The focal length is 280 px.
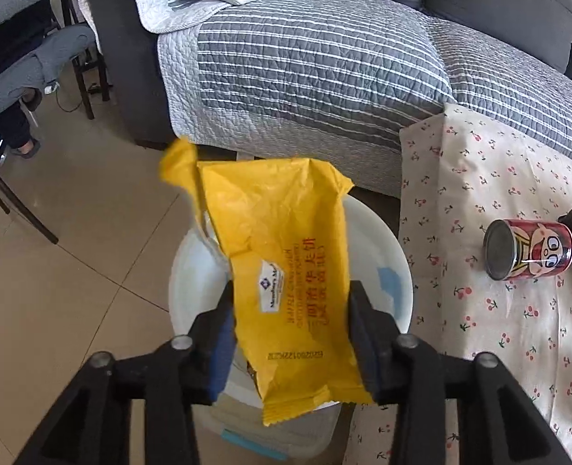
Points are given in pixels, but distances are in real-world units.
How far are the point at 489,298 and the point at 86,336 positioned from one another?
66.3 centimetres

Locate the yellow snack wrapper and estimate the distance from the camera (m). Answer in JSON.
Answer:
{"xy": [282, 269], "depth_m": 0.113}

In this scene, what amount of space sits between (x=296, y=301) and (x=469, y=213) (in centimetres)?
21.9

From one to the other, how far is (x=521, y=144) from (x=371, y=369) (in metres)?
0.42

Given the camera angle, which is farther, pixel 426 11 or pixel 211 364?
pixel 426 11

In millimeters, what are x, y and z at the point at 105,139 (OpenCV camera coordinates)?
(-627, -312, 795)

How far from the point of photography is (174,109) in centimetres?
54.1

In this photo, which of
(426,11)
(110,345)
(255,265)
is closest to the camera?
(255,265)

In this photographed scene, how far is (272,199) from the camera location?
0.368 feet

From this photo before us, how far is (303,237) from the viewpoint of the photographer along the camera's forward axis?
0.367 ft

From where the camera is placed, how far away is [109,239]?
0.58 m

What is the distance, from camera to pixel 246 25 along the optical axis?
382mm

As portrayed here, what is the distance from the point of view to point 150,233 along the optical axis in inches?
23.34

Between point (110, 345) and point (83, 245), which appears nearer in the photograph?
point (110, 345)

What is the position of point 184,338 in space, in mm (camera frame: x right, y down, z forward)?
(-32, 33, 81)

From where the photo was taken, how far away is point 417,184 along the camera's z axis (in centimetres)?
35.9

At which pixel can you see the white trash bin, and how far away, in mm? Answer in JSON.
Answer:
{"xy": [390, 250], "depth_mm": 219}

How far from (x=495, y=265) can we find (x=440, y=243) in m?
0.07

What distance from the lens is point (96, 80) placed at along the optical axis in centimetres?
107.2
